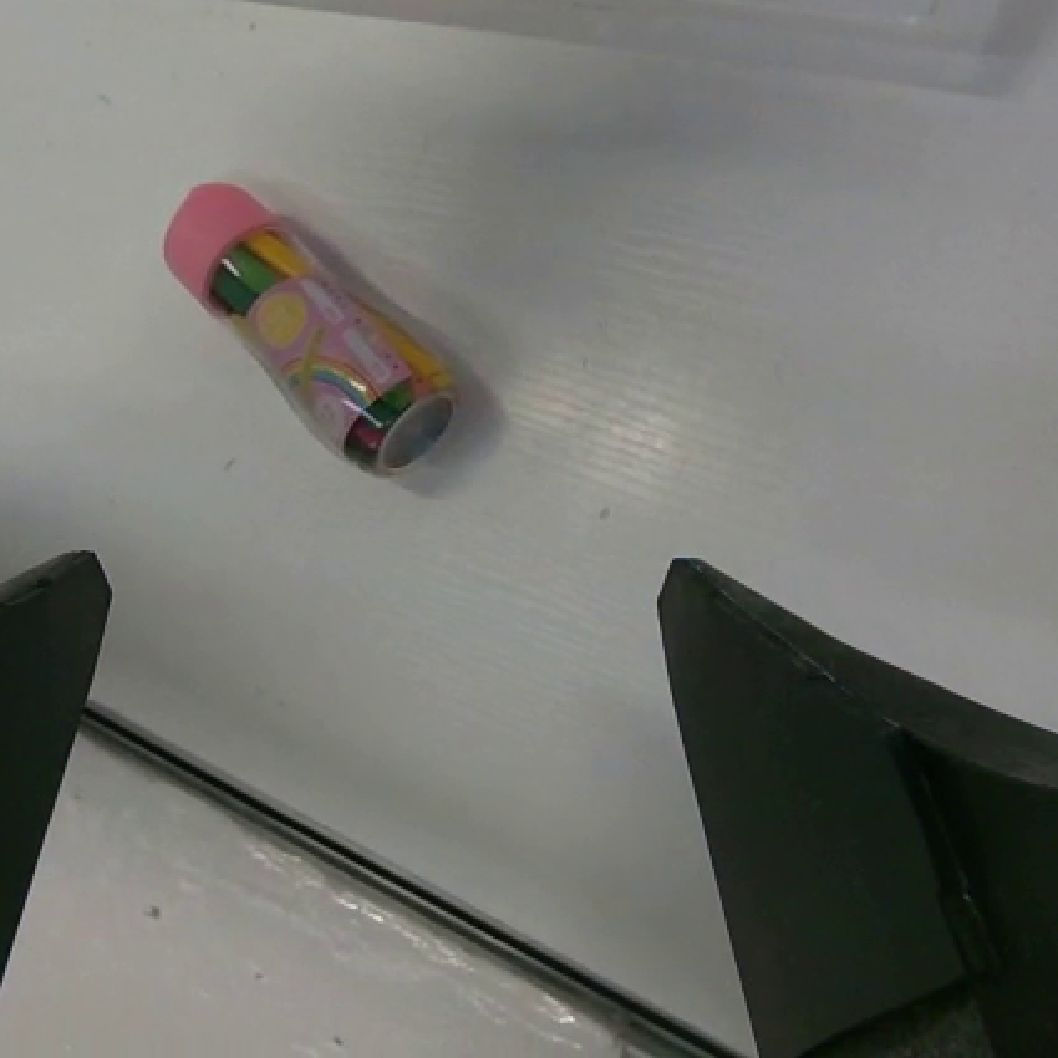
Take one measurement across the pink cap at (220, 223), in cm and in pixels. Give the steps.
Actual size ~ 4.1 cm
Edges: (185, 281), (241, 190)
Size in pixels = sqrt((241 - 185)**2 + (281 - 190)**2) = 107 px
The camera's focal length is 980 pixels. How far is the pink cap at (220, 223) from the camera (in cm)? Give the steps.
Depth = focal length * actual size / size in pixels = 980 * 4.1 / 107 = 37.6 cm
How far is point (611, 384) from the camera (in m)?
0.32
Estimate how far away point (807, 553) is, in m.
0.29
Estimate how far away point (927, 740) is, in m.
0.08
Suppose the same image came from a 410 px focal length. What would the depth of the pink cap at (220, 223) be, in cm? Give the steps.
Depth = focal length * actual size / size in pixels = 410 * 4.1 / 107 = 15.7 cm
